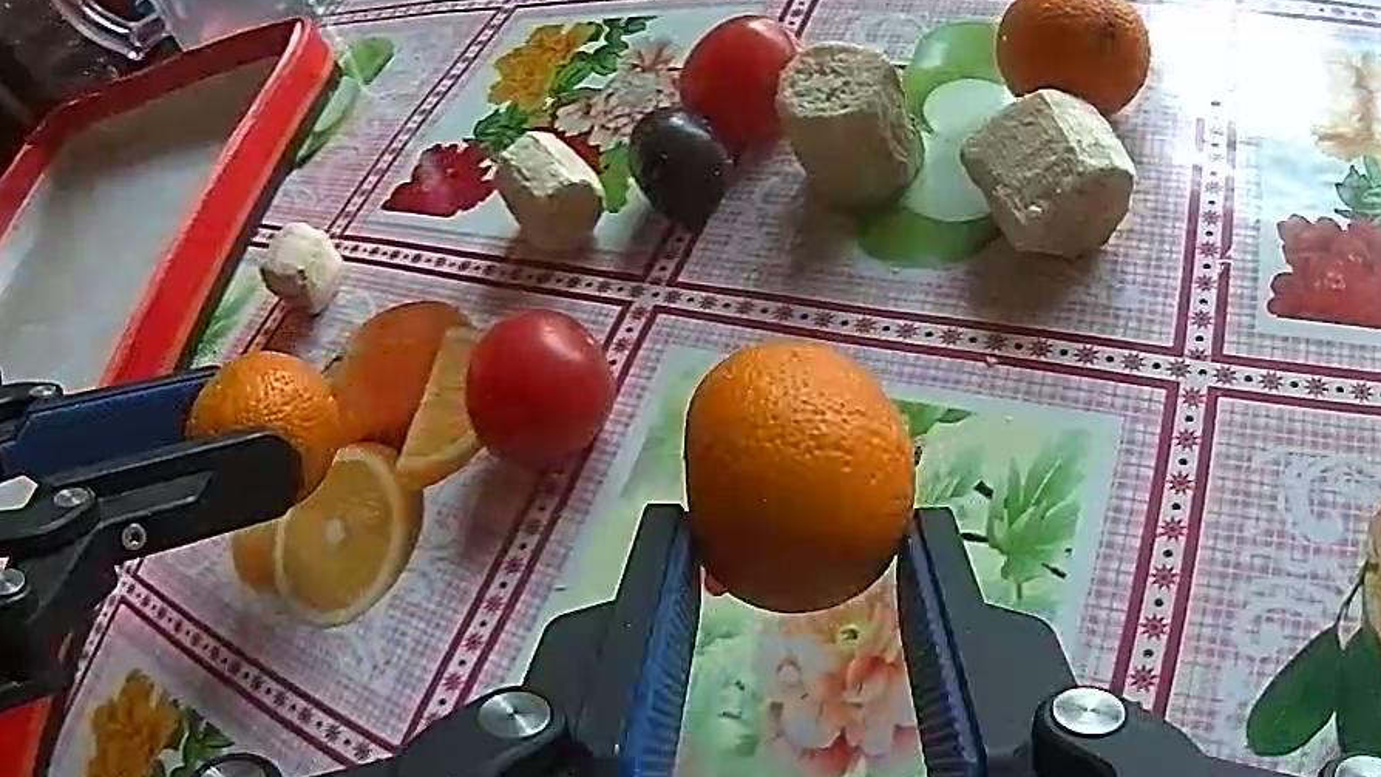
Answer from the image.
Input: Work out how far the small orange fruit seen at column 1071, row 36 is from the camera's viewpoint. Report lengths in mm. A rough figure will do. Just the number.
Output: 200
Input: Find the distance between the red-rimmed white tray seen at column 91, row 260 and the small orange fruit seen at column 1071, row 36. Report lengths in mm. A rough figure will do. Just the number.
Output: 371
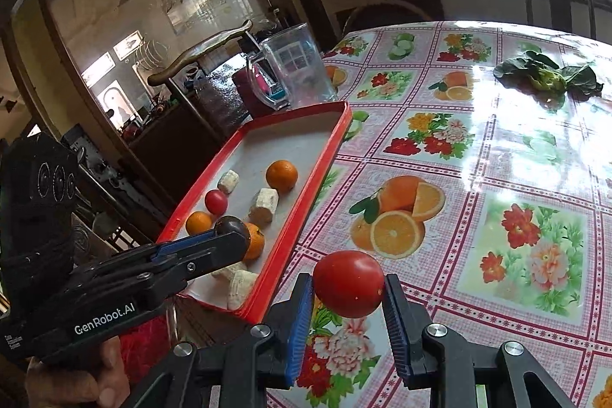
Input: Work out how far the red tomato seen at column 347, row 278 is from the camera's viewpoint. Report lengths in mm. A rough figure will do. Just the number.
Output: 108
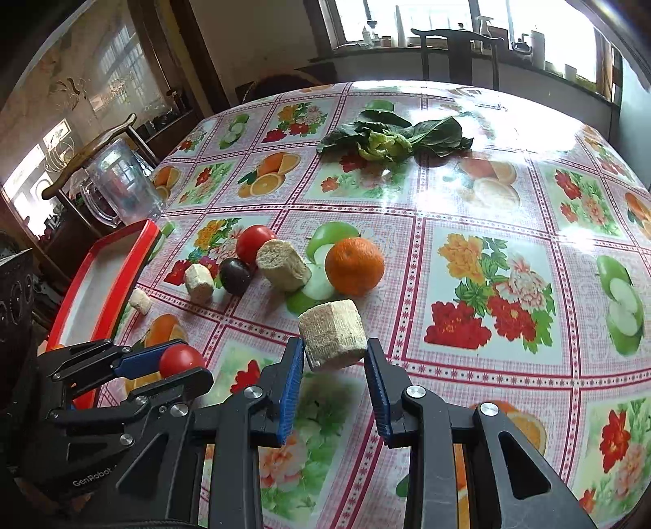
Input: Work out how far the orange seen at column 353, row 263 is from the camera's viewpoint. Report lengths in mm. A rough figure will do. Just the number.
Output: 143
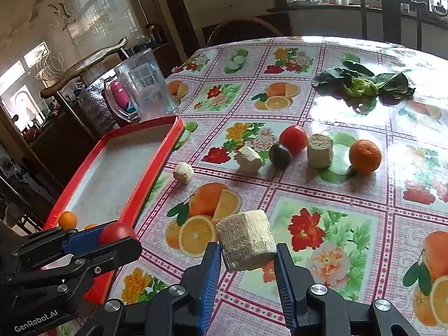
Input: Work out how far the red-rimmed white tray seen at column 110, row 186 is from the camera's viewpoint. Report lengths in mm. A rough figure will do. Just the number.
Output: 307
